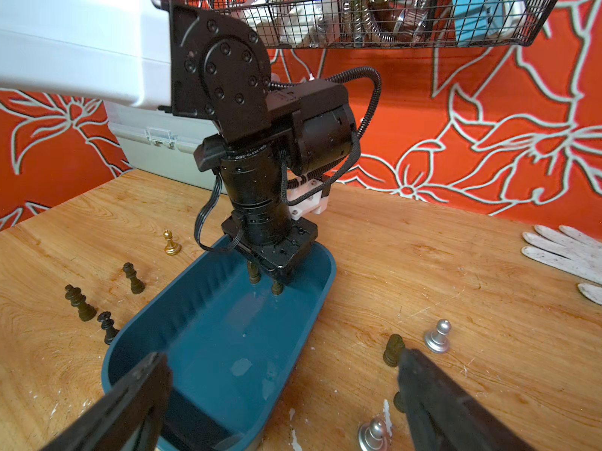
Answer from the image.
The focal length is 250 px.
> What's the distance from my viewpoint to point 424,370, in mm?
That's 85 mm.
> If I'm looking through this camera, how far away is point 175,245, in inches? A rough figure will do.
Its depth is about 17 in.
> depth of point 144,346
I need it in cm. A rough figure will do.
I'd estimate 26 cm.
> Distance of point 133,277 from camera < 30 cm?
Nope
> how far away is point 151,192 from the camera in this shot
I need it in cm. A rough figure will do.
Roughly 60 cm.
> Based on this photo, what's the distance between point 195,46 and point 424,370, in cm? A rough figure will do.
It comes to 20 cm.
